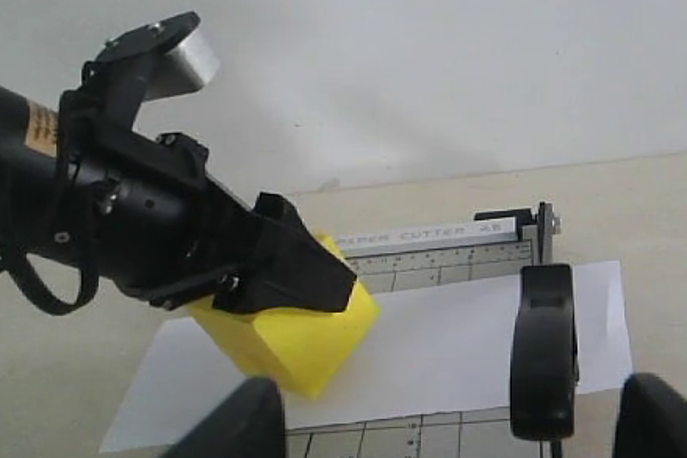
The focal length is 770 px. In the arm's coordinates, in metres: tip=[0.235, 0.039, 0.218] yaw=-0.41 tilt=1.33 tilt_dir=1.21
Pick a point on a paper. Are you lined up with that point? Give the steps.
Paper: at (435, 350)
Going straight down, the gripper lands: below the image
Offset right in the image ≈ -0.045 m
Offset up in the image ≈ 0.236 m
Image right, in the arm's axes = (cos(yaw), sin(yaw)) = (cos(-0.41), sin(-0.41)) = (0.917, -0.399)
Image up, in the arm's axes = (-sin(yaw), cos(yaw)) = (0.399, 0.917)
Move = offset right × image right + offset up × image up = -0.045 × (0.917, -0.399) + 0.236 × (0.399, 0.917) = (0.053, 0.234) m
Goal = tip + move = (0.235, 0.039) + (0.053, 0.234) = (0.288, 0.273) m
Length of the move = √(0.053² + 0.234²) = 0.240 m
Lined up (within 0.02 m)? 0.240 ≥ 0.02, so no
